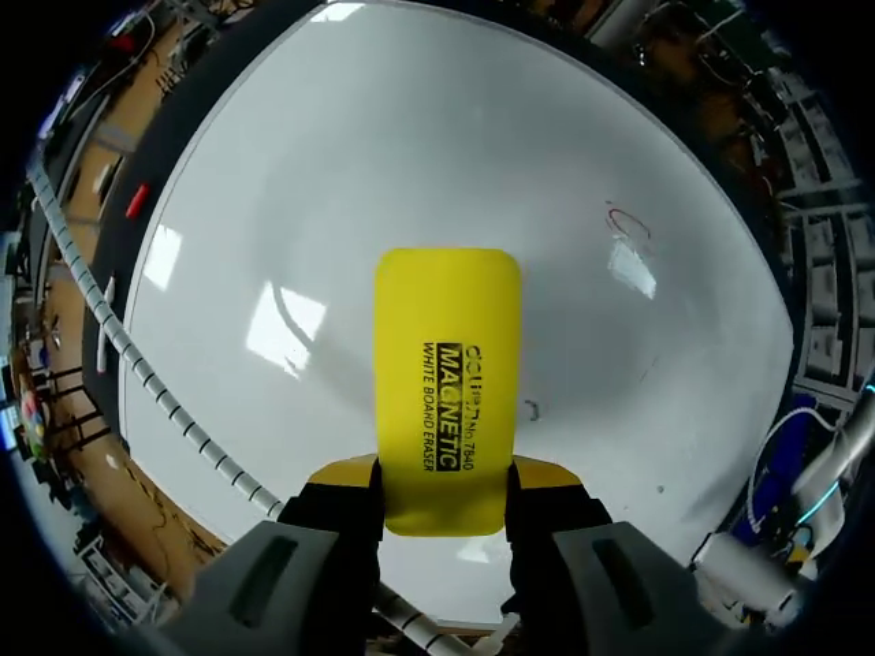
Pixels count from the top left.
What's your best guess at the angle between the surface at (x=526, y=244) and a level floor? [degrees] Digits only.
0
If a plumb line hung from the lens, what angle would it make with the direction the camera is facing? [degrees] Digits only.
4
